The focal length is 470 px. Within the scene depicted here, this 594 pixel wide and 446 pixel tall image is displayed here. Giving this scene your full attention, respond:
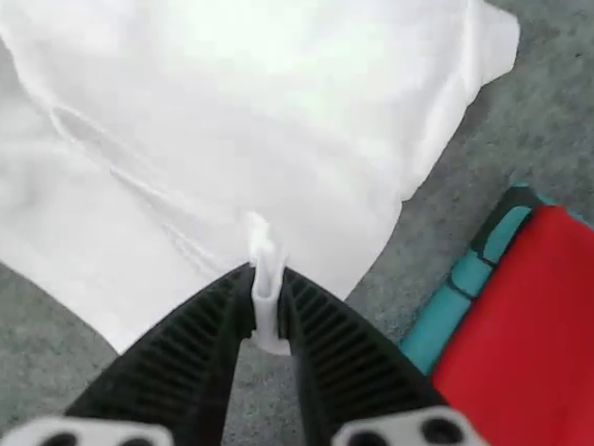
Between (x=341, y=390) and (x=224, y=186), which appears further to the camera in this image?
(x=224, y=186)

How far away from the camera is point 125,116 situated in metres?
0.200

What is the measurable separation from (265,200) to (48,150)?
0.095 m

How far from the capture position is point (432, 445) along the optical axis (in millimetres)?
74

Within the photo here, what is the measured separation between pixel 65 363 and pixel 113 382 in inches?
7.13

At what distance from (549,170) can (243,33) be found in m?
0.163

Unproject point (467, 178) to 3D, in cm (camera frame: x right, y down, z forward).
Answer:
(8.4, -2.2, 23.3)

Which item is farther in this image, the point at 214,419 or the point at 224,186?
the point at 224,186

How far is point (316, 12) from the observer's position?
0.197 m

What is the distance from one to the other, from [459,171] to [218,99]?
12.1 centimetres

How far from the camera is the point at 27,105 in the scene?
0.643ft

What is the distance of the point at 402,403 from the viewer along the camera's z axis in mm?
84

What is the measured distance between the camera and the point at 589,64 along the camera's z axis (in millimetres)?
222

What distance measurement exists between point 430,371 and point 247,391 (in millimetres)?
98

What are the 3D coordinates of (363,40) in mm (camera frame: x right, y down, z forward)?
(28, -78, 201)

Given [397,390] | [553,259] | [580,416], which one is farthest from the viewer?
[580,416]

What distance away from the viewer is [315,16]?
7.76 inches

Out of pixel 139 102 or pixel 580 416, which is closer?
pixel 139 102

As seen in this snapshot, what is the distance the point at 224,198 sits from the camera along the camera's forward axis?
0.205 meters

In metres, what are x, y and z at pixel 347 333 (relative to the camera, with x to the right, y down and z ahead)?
(0.011, 0.024, 0.102)

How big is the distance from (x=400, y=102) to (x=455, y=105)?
23 millimetres

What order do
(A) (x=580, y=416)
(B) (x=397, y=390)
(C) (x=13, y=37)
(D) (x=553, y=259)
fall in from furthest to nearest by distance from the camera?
1. (A) (x=580, y=416)
2. (D) (x=553, y=259)
3. (C) (x=13, y=37)
4. (B) (x=397, y=390)

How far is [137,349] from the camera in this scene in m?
0.095
